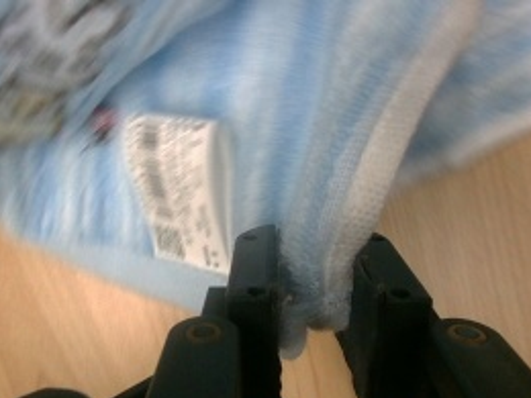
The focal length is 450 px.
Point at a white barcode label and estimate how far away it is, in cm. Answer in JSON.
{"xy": [180, 192], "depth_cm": 14.1}
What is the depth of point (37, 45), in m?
0.122
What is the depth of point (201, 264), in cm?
15.5
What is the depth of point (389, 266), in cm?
8.7
